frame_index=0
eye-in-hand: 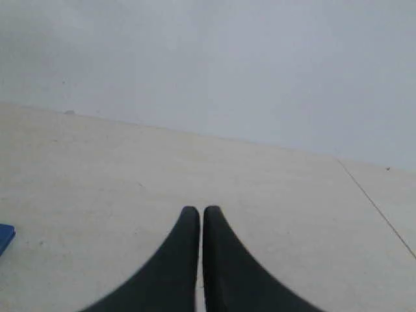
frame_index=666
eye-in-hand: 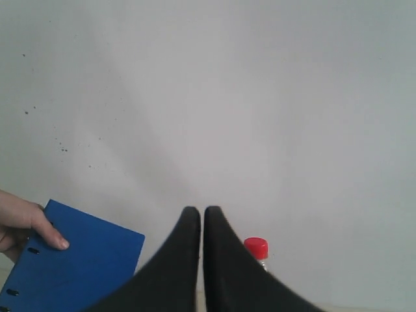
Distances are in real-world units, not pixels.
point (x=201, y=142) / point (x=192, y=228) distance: 552 mm
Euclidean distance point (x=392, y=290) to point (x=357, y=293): 64 mm
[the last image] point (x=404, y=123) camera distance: 571 mm
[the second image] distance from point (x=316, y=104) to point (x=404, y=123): 152 mm
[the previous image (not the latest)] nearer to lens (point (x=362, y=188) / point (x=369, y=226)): point (x=369, y=226)
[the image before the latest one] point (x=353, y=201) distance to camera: 562 mm
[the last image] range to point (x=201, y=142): 648 mm
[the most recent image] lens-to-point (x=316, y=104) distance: 597 mm
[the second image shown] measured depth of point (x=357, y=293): 637 mm
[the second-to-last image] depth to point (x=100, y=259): 352 mm
